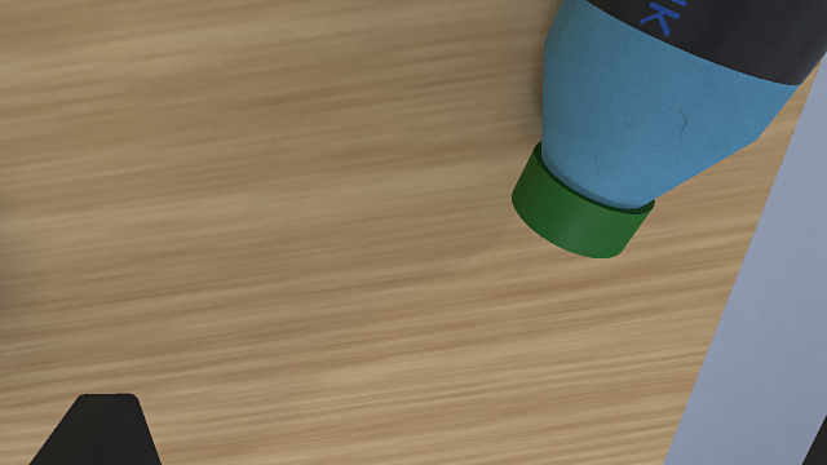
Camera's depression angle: 50°
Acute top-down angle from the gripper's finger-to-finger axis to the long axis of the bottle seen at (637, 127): 72°
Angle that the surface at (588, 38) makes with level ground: 69°
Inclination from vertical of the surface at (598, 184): 54°
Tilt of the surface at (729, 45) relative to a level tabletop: 15°
